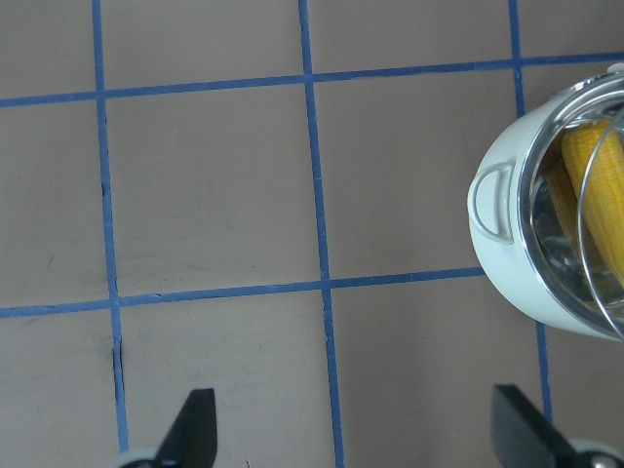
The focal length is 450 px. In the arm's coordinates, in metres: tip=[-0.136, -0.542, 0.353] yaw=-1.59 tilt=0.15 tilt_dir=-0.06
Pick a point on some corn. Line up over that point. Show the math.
Corn: pixel (603, 214)
Spot straight below the gripper: (324, 299)
Error right in the picture ≈ 0.265 m
Error up in the picture ≈ 0.085 m
Picture right, in the arm's axes = (cos(yaw), sin(yaw)) = (cos(-1.59), sin(-1.59)) = (-0.019, -1.000)
Picture up, in the arm's axes = (-sin(yaw), cos(yaw)) = (1.000, -0.019)
Move = error right × picture right + error up × picture up = 0.265 × (-0.019, -1.000) + 0.085 × (1.000, -0.019) = (0.080, -0.267) m
Target = tip + move = (-0.136, -0.542) + (0.080, -0.267) = (-0.056, -0.809) m
Distance to move = √(0.080² + (-0.267)²) = 0.279 m
Already lined up (within 0.02 m)? 0.279 ≥ 0.02, so no
